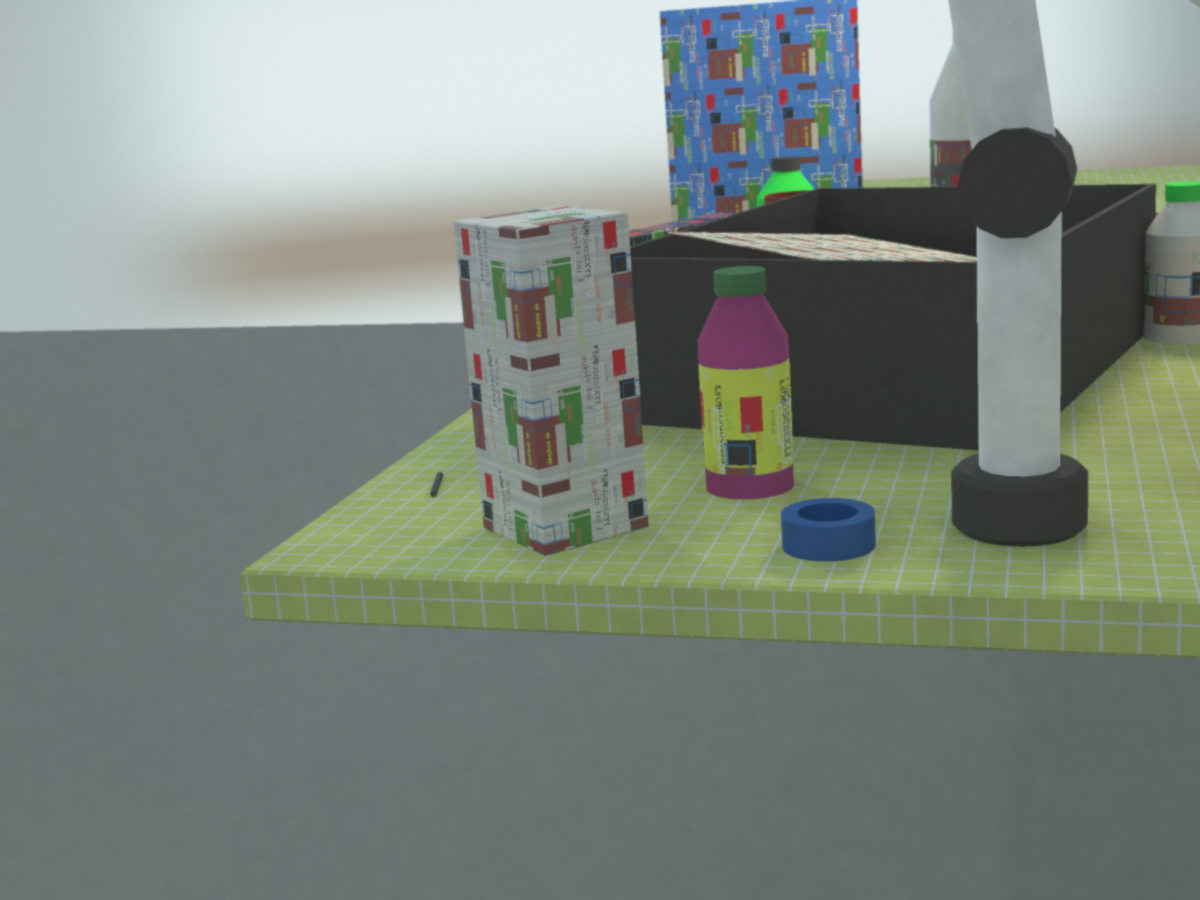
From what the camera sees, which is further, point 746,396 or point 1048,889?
point 1048,889

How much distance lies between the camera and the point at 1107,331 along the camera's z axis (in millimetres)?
1144

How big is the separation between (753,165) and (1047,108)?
93.6cm

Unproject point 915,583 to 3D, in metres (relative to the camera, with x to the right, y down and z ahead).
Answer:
(0.156, 0.066, 0.755)

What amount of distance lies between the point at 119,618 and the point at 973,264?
100.99 inches

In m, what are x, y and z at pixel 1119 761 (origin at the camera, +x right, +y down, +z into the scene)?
(0.766, 0.459, 2.253)

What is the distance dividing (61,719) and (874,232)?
188.4cm

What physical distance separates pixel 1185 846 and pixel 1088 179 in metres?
0.992

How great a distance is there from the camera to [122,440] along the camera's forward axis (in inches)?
182.98

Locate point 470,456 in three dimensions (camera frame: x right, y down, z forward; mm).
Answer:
(-89, 4, 1047)

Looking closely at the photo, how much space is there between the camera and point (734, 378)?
888 mm

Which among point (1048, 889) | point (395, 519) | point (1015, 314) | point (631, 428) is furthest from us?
point (1048, 889)

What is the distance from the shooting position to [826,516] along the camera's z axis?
0.830 metres

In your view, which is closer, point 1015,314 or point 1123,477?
point 1015,314

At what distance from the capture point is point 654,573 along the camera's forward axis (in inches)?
31.35

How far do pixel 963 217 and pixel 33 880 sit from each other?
160.1cm

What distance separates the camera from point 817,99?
5.426 ft

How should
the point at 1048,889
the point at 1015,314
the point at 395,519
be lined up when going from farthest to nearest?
the point at 1048,889, the point at 395,519, the point at 1015,314

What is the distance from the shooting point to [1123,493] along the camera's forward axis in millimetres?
866

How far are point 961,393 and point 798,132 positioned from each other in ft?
2.509

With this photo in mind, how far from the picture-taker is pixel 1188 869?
6.445 feet

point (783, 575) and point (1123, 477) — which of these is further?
point (1123, 477)

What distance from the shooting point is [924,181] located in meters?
2.480
